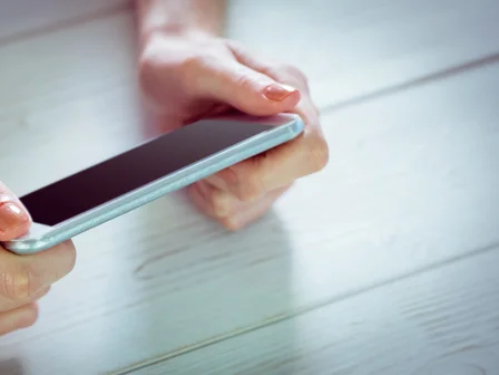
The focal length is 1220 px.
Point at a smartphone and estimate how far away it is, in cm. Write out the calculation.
Location: (147, 174)
Endpoints: (2, 243), (299, 116)
Size in the image = √((299 - 2)² + (243 - 116)²) = 323 px
Physical size ≈ 13.3 cm
Depth = focal length × physical size / size in the image = 1220 × 13.3 / 323 = 50.2 cm
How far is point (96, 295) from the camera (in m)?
0.56
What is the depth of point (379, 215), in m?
0.58
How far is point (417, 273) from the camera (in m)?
0.55
